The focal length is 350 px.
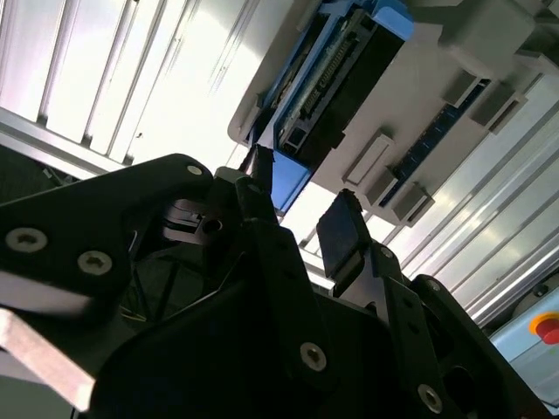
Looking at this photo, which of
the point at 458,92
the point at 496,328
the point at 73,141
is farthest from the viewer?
the point at 496,328

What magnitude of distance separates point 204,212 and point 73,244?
4.1cm

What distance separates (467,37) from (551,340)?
396mm

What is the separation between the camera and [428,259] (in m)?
0.402

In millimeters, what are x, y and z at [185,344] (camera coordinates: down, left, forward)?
(25, 17, 64)

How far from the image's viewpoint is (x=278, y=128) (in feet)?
0.589

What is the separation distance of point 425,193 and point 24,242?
0.336 meters

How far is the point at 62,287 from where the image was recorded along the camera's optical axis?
0.058 meters

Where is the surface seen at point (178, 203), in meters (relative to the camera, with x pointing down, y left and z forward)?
(-0.001, 0.028, 0.099)

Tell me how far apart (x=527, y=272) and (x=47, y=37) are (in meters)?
0.552

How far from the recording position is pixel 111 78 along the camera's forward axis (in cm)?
29.4

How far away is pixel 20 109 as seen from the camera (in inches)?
11.99

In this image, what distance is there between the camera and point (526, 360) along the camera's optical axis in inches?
17.46

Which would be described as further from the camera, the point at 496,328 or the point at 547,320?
the point at 496,328

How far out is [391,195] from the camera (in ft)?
1.047

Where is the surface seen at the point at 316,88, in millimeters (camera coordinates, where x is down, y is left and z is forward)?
(-53, -17, 153)

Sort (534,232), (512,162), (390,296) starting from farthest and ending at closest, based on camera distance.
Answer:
1. (534,232)
2. (512,162)
3. (390,296)

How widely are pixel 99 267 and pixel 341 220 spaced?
0.097 metres

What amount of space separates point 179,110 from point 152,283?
1.156 m

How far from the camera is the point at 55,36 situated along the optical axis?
277mm

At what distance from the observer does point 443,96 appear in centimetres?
29.8

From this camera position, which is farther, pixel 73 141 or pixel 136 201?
pixel 73 141

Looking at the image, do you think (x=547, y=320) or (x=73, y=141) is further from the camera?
(x=547, y=320)
